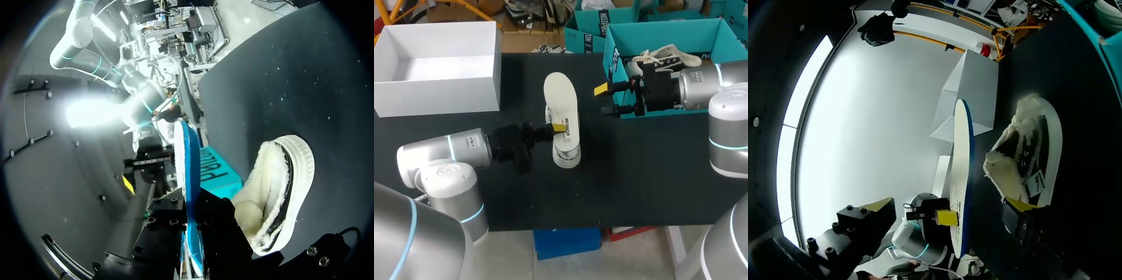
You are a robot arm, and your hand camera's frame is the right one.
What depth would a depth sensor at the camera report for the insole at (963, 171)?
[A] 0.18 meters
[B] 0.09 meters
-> [A] 0.18 meters
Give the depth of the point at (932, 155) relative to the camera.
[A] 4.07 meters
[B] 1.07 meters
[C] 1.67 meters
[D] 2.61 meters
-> [C] 1.67 meters
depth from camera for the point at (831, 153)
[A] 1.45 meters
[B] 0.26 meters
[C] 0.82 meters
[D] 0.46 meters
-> [A] 1.45 meters
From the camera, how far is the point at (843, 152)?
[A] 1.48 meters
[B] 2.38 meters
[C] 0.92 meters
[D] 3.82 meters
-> [A] 1.48 meters
